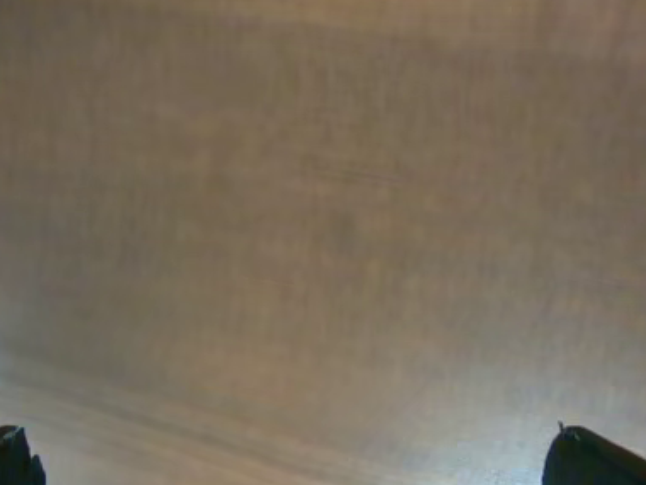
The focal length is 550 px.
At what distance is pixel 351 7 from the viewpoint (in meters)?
0.323

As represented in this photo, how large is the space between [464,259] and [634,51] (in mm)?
142

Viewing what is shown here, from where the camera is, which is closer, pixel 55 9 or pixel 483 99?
pixel 483 99

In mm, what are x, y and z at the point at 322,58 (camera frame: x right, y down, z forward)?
(-1, -107, 325)

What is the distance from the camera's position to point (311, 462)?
326 mm

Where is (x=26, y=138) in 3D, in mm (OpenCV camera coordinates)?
(-193, -67, 347)

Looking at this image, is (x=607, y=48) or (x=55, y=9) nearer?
(x=607, y=48)

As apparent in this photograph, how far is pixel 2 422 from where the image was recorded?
35.0 cm

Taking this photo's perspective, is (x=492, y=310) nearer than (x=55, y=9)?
Yes

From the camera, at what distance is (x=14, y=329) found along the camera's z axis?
348 millimetres

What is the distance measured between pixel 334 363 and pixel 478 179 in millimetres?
134

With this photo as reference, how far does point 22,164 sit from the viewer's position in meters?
0.347

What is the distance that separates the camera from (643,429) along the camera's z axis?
0.306 metres

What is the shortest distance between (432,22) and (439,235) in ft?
0.394

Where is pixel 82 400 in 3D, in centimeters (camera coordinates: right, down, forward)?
(-15.5, 10.2, 34.3)

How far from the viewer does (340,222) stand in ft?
1.063

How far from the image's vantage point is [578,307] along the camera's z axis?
310 millimetres

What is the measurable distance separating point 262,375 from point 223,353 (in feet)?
0.090

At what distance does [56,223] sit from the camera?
1.130 feet

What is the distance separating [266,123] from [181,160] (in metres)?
0.057

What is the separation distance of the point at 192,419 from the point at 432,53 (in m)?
0.259
